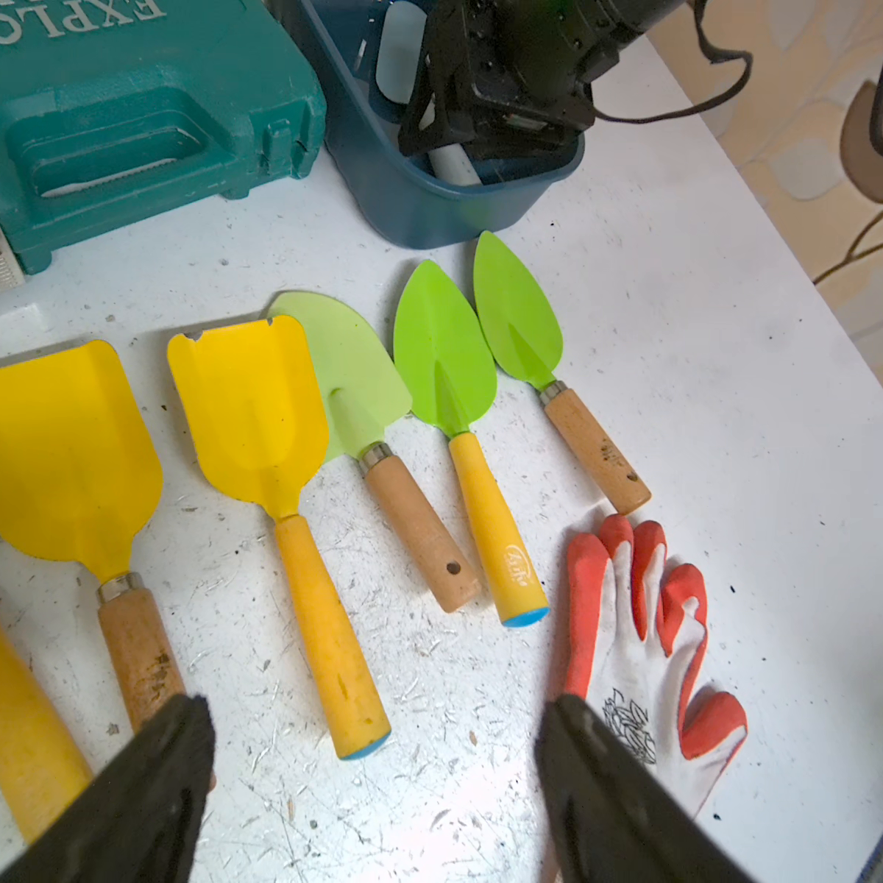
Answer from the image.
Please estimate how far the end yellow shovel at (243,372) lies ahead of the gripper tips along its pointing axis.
18.3cm along the approach axis.
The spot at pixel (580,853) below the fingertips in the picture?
Yes.
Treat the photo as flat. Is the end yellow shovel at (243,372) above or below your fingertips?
The end yellow shovel at (243,372) appears above the fingertips in the photo.
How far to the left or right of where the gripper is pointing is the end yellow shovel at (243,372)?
7.0cm to the left, roughly.
